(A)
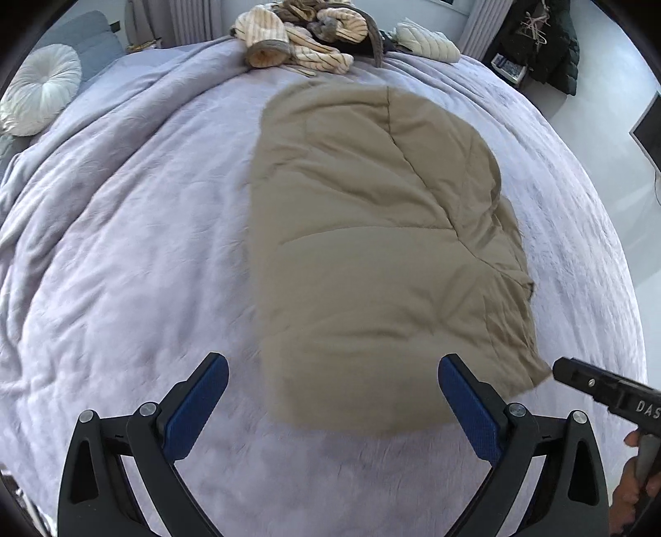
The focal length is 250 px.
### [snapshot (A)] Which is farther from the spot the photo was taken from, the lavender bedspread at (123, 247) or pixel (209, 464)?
The lavender bedspread at (123, 247).

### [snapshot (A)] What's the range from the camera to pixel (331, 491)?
About 14.4 cm.

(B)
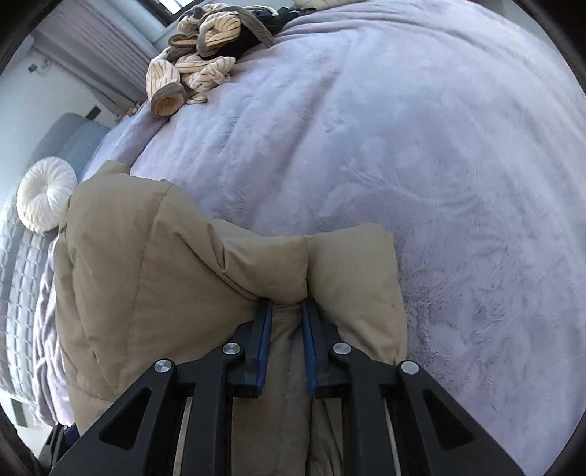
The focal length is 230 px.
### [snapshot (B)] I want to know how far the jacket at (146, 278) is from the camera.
About 9.8 cm.

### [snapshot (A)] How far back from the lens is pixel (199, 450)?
About 14.5 cm.

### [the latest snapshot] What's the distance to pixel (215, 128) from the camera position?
About 27.8 cm.

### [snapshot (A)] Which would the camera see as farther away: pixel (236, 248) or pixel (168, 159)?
Pixel (168, 159).

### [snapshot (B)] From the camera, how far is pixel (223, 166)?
About 22.5 cm.

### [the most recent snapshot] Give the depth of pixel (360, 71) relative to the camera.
About 18.6 cm.

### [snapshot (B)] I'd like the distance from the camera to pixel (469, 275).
About 9.9 cm.

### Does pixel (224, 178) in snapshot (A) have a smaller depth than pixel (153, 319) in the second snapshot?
No.

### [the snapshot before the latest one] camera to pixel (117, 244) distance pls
About 24.9 cm.

